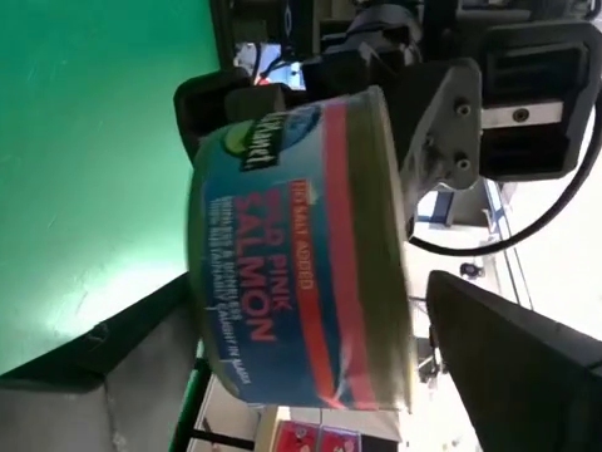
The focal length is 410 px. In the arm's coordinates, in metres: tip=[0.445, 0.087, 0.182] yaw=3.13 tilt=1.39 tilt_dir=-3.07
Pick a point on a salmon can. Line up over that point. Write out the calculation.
Salmon can: at (297, 236)
Going straight down, the gripper lands: left of the image
Gap right in the image ≈ -0.021 m (measured parallel to the ground, though from here the point appears right of the landing spot)
Gap up in the image ≈ 0.023 m
Image right, in the arm's axes = (cos(yaw), sin(yaw)) = (cos(3.13), sin(3.13)) = (-1.000, 0.012)
Image up, in the arm's axes = (-sin(yaw), cos(yaw)) = (-0.012, -1.000)
Move = gap right × image right + gap up × image up = -0.021 × (-1.000, 0.012) + 0.023 × (-0.012, -1.000) = (0.021, -0.023) m
Goal = tip + move = (0.445, 0.087) + (0.021, -0.023) = (0.466, 0.064) m
Length of the move = √(0.021² + (-0.023)²) = 0.031 m
Already lined up (within 0.02 m)? 0.031 ≥ 0.02, so no
